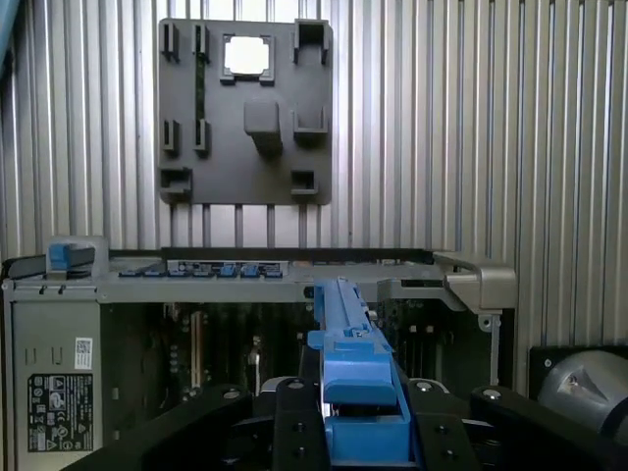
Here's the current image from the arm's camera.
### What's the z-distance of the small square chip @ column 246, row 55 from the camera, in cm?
45.3 cm.

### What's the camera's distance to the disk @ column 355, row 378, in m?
0.106 m.

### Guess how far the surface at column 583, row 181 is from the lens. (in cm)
50.9 cm.

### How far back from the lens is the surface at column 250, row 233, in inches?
18.8 in.

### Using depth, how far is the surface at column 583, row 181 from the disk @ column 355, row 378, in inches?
21.4 in.

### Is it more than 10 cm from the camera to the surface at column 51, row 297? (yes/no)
Yes.

